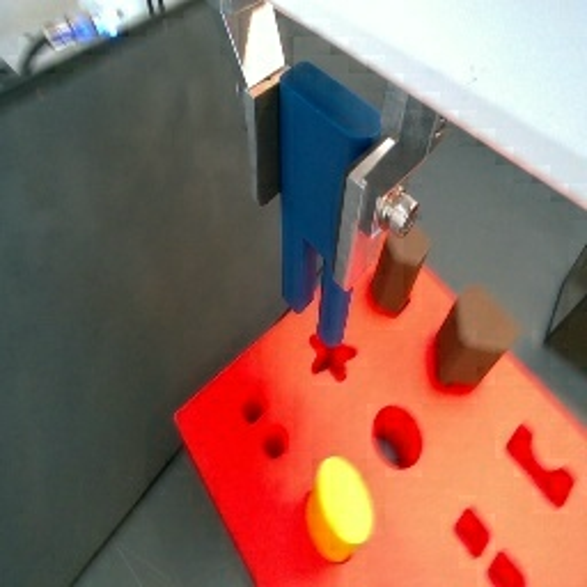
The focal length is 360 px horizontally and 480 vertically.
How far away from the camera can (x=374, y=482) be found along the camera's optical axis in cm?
23.9

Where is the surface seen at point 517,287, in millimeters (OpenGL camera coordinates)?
(252, 7, -390)

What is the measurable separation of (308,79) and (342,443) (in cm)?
18.5

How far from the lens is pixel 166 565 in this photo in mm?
252

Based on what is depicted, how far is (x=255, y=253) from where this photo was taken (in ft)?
1.065

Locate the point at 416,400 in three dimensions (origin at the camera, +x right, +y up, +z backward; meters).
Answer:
(0.097, -0.059, -0.268)

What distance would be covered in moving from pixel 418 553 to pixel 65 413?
0.775 ft

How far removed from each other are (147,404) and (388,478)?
0.581 ft

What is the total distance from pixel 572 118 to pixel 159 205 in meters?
0.255

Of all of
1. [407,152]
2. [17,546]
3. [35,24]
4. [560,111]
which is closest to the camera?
[560,111]

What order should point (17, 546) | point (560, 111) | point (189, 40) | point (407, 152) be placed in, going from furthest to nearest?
point (189, 40) → point (17, 546) → point (407, 152) → point (560, 111)

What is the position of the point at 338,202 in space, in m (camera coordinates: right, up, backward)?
(0.019, 0.025, -0.129)

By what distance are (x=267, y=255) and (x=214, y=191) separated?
66 millimetres

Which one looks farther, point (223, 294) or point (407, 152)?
point (223, 294)

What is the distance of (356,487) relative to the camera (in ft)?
0.617

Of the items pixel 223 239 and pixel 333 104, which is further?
pixel 223 239

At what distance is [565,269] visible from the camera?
40.7 cm

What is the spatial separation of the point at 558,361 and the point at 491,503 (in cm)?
18.3

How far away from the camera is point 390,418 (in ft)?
0.898

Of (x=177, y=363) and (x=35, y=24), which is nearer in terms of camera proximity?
(x=177, y=363)

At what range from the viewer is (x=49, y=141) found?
0.226 meters

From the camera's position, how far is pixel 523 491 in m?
0.242

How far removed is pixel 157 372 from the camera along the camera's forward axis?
27.2 cm
